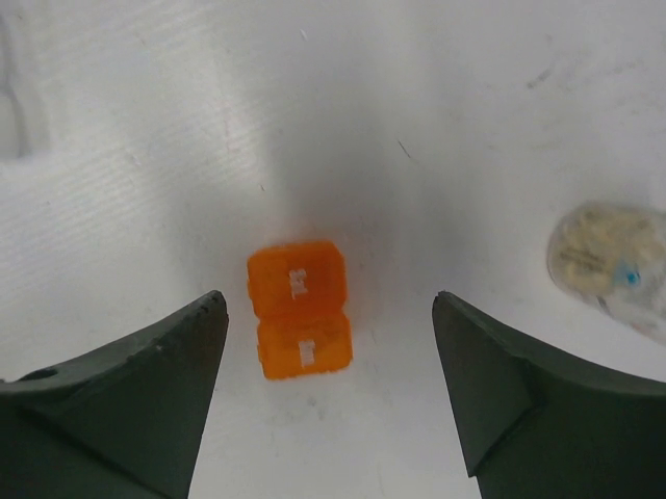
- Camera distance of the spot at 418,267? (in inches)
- 7.7 inches
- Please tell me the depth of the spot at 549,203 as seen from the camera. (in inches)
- 7.7 inches
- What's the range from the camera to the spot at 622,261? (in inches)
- 6.2 inches
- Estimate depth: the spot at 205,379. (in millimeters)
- 124 millimeters
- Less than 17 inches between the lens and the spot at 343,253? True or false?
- true
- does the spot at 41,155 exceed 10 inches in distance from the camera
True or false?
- false
